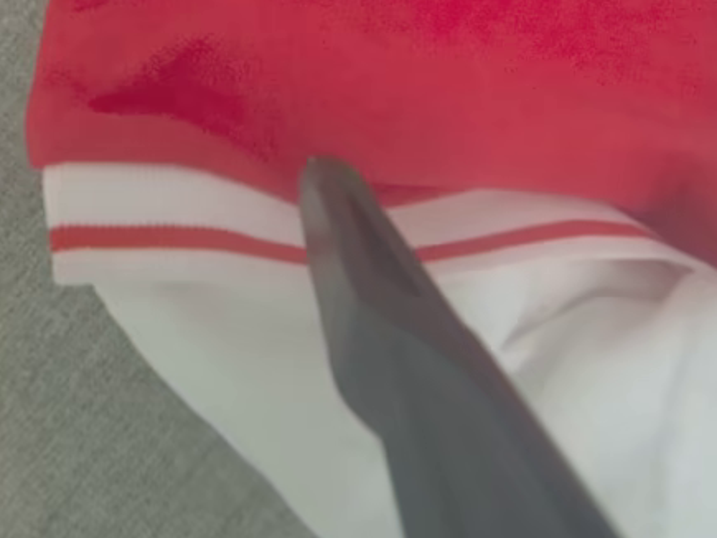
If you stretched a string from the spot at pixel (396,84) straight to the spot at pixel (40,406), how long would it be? 10 cm
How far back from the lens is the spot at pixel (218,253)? 12 cm
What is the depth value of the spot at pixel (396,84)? 14 cm
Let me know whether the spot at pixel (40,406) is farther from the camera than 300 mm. nope
